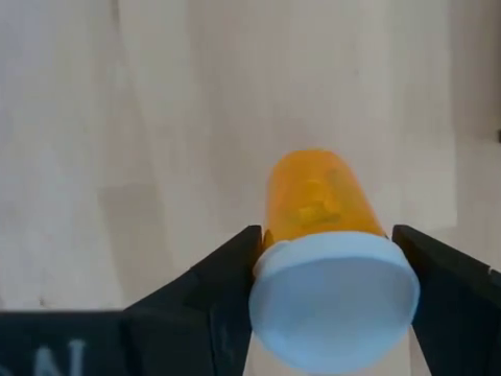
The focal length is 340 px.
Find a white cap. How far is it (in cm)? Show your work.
Position in the image: (335, 294)
Opposite edges: (249, 302), (416, 302)
Size in pixels = 416 - 249 = 167 px
Real size ~ 4.2 cm
Depth = focal length * real size / size in pixels = 340 * 4.2 / 167 = 8.6 cm
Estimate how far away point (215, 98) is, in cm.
24.7
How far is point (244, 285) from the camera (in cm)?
8.5
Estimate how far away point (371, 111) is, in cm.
25.6
